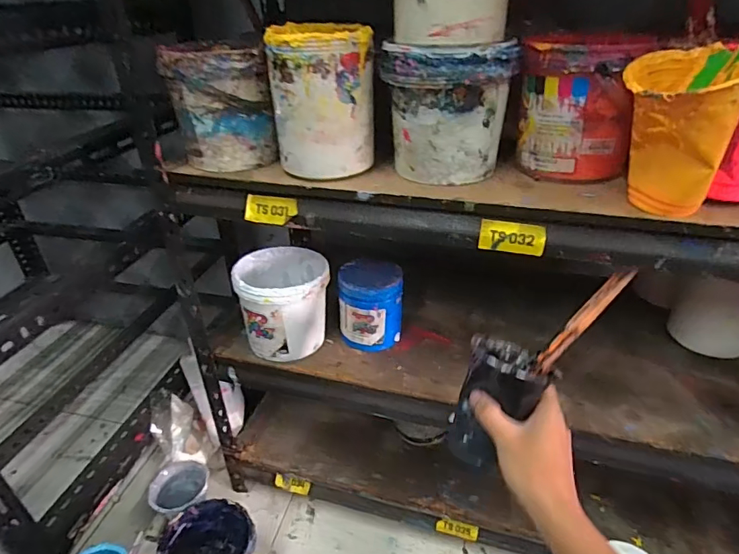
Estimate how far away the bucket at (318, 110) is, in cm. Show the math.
Opposite edges: (318, 23), (318, 180)
Physical size ≈ 16.2 cm
Size in the image = 180 − 23 = 157 px
Focal length ≈ 470 px
Depth = focal length × physical size ÷ size in the image = 470 × 16.2 ÷ 157 = 48.5 cm
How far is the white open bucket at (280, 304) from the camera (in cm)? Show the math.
Opposite edges: (280, 246), (280, 362)
Physical size ≈ 16.4 cm
Size in the image = 362 − 246 = 116 px
Depth = focal length × physical size ÷ size in the image = 470 × 16.4 ÷ 116 = 66.4 cm
